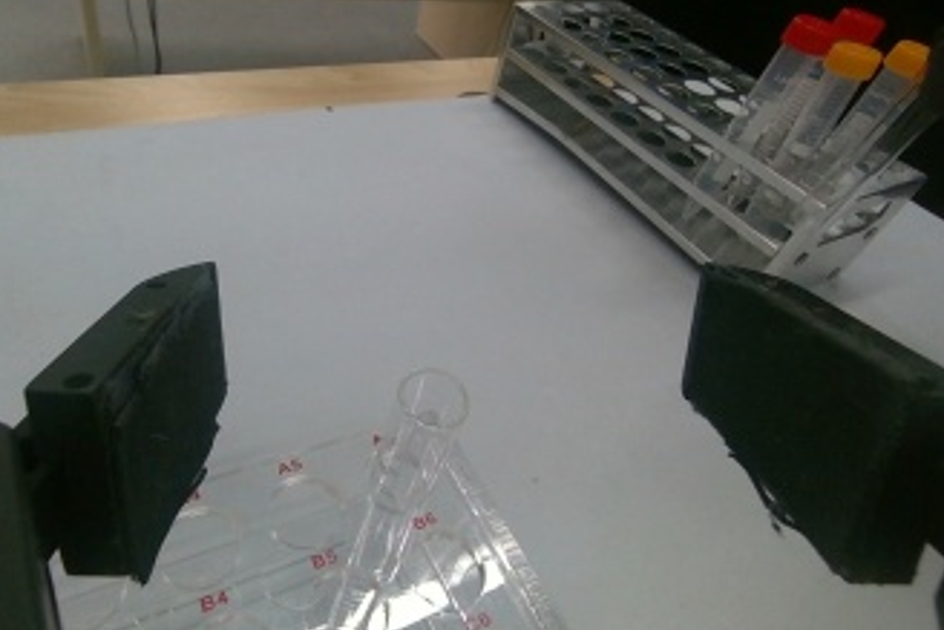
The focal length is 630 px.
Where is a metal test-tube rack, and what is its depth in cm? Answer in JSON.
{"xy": [605, 79], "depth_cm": 41.0}
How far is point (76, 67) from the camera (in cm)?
177.6
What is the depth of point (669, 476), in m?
0.253
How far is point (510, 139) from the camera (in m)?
0.436
